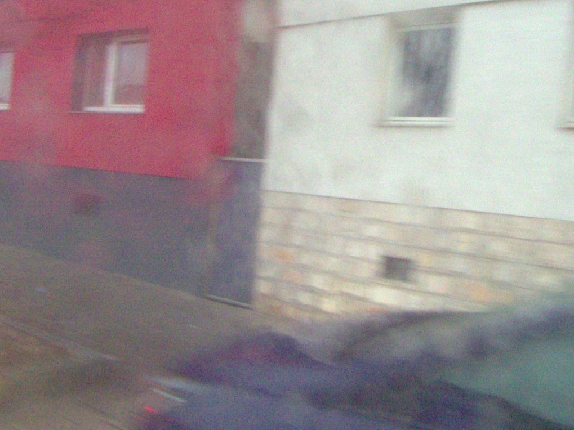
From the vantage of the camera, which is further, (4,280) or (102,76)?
(102,76)

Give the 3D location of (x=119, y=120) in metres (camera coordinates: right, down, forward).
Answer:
(-2.44, -1.35, 8.54)

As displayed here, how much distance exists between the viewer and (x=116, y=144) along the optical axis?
8.59m

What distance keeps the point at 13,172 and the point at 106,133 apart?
256 cm

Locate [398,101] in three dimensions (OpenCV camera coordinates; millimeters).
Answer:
(1245, -1218, 6069)

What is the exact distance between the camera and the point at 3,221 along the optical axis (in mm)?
10420

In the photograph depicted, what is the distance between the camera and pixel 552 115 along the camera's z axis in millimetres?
4682

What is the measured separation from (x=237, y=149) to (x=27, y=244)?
14.5 feet

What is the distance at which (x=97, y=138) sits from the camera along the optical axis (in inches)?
350

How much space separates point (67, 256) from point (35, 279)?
1.70 metres

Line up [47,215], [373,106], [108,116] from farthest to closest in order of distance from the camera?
[47,215] → [108,116] → [373,106]

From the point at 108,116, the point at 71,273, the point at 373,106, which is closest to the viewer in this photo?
the point at 373,106

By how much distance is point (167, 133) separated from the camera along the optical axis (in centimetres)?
795

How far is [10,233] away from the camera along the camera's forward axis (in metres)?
10.2

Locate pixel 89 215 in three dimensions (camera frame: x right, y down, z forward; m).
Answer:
(-3.10, 0.00, 9.24)

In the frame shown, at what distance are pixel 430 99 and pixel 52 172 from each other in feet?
20.5

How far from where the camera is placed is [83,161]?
29.7 ft

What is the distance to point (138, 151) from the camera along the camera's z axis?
8.30 meters

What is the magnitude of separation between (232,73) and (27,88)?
175 inches

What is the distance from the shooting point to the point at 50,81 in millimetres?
9668

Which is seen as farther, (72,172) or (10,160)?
(10,160)

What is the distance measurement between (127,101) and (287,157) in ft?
12.0

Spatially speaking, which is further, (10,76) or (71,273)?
(10,76)
